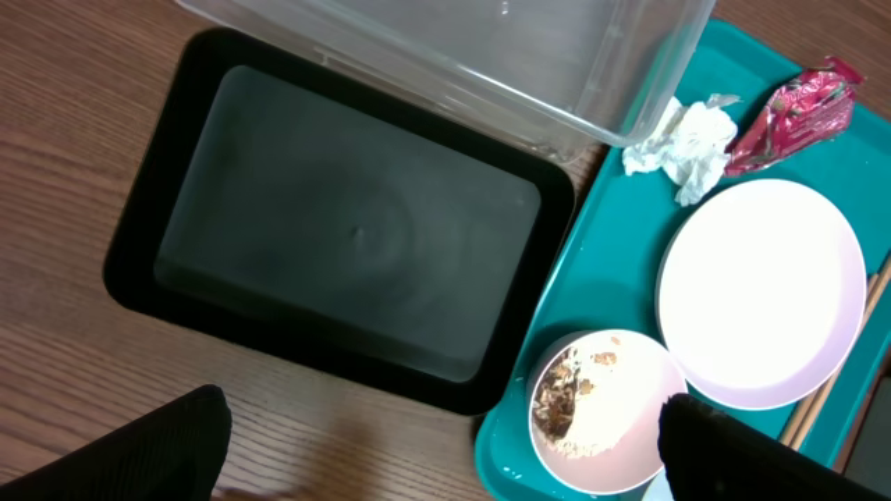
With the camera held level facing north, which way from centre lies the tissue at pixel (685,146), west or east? East
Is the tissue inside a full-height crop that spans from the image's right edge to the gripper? Yes
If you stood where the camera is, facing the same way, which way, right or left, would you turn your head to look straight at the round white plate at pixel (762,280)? Right
